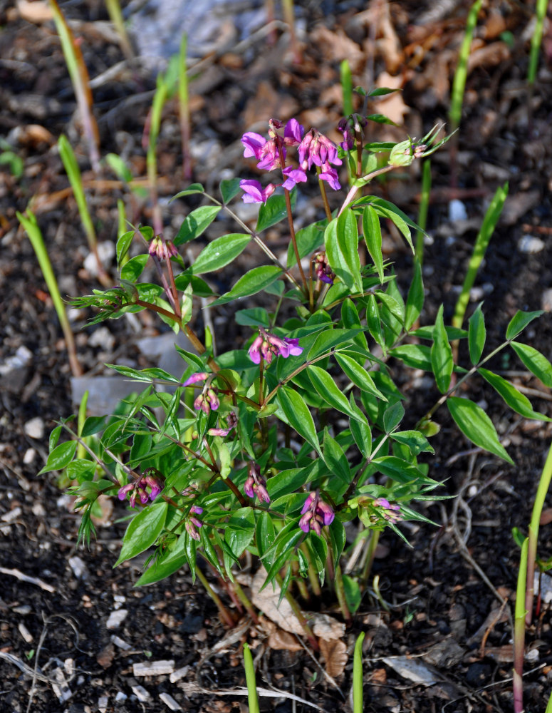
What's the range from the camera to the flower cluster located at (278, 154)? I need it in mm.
about 469 mm
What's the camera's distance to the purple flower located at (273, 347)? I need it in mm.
about 459 mm
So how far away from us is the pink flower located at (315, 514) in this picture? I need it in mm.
about 470 mm
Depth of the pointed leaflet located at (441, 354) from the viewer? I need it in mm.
about 534 mm
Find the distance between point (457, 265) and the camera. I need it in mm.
about 844 mm
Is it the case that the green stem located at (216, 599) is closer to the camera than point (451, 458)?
yes
